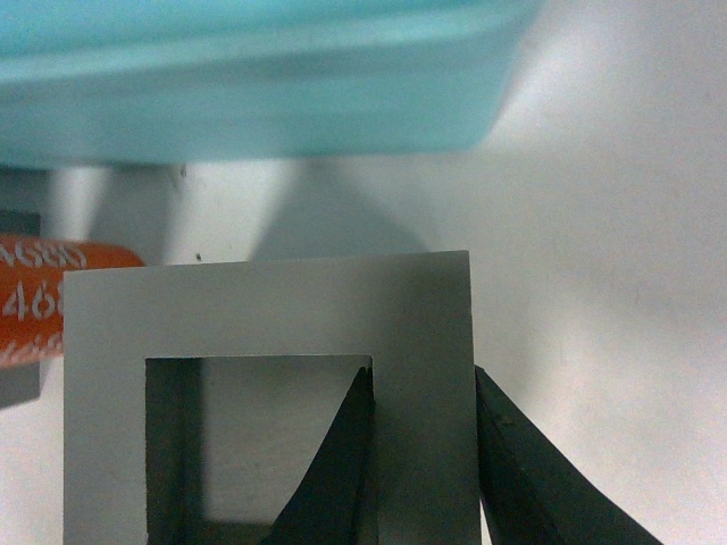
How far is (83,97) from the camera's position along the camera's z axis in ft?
0.335

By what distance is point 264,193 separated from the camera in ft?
0.619

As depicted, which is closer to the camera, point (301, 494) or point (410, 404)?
point (301, 494)

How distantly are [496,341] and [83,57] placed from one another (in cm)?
14.7

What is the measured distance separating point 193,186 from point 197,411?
4.69 inches

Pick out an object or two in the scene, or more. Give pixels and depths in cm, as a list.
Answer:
- square-recess cube [273,312]: 9.2 cm

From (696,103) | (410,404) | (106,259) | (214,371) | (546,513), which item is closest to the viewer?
(546,513)

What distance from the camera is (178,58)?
8.2 centimetres

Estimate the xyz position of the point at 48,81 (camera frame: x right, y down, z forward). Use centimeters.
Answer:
(-6.5, -4.0, 9.2)

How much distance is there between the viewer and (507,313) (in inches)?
6.55

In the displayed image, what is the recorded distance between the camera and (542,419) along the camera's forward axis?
0.164 meters

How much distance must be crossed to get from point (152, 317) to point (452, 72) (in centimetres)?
8.0

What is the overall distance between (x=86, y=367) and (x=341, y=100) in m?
0.083

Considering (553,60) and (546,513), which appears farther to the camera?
(553,60)

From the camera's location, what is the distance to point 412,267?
0.291 feet

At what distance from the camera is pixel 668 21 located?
15.2cm

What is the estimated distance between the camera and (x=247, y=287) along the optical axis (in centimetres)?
9.4

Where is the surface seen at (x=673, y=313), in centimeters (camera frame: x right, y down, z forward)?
(10.6, 1.2, 15.3)
